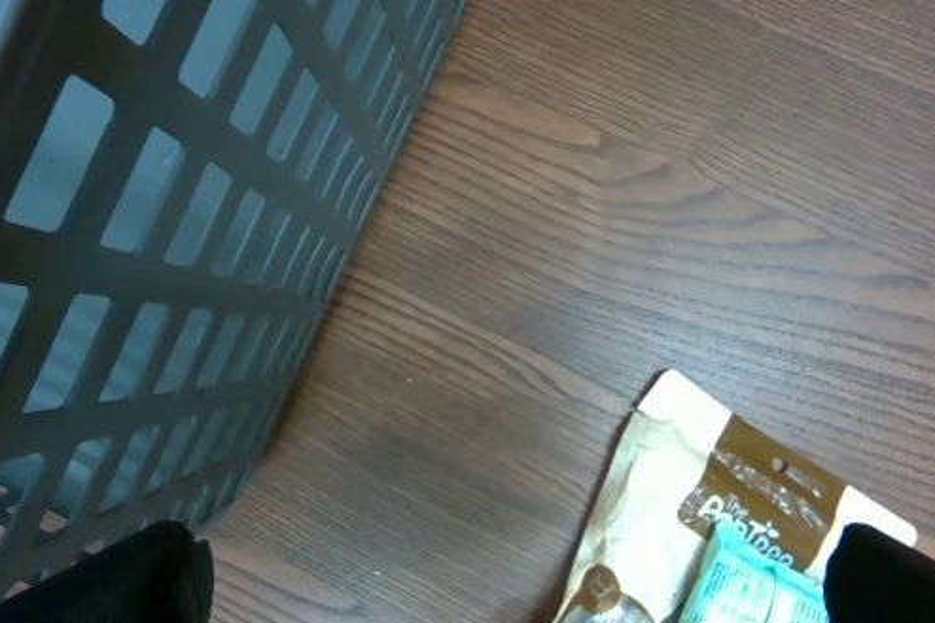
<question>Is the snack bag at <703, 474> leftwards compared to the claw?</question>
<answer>no</answer>
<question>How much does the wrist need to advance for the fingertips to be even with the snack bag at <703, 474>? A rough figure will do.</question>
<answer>0.18 metres</answer>
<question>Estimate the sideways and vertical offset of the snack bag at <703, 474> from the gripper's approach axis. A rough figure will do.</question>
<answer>right: 0.10 metres, down: 0.12 metres</answer>
